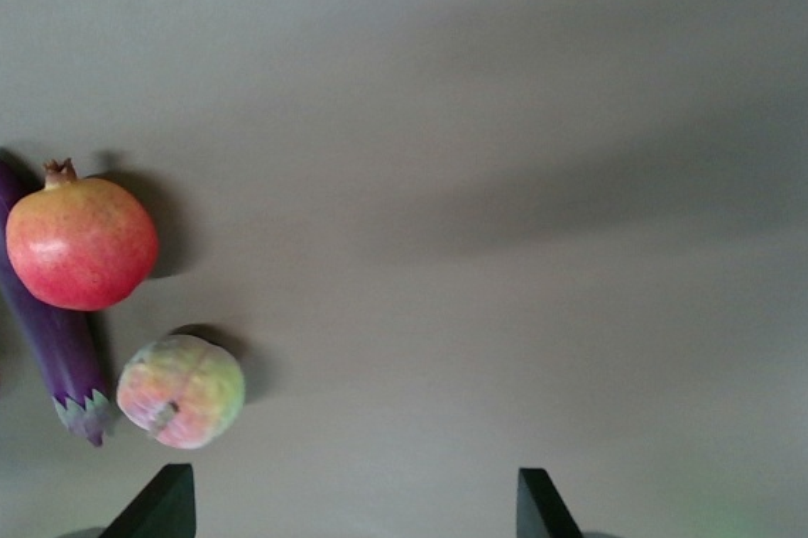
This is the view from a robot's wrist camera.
Taking rightward in the camera view as positive, is the sideways position of the red fruit located at [83, 246] minus that of the gripper positive or negative?
Answer:
negative
Would the red fruit located at [83, 246] be on the left or right hand side of a person looking over the camera's shoulder?
Answer:
left
Scanning the photo from top to bottom, which of the red fruit located at [83, 246] or the pomegranate-like fruit located at [181, 391] would you reach first?
Answer:
the red fruit
Using clock directions with 12 straight ahead, is the pomegranate-like fruit located at [181, 391] nearer 3 o'clock or 9 o'clock for someone behind the camera facing the same way?
Answer:
9 o'clock
Which way should the pomegranate-like fruit located at [181, 391] be pushed to move it toward the middle of the photo, right or left?
Answer:
right
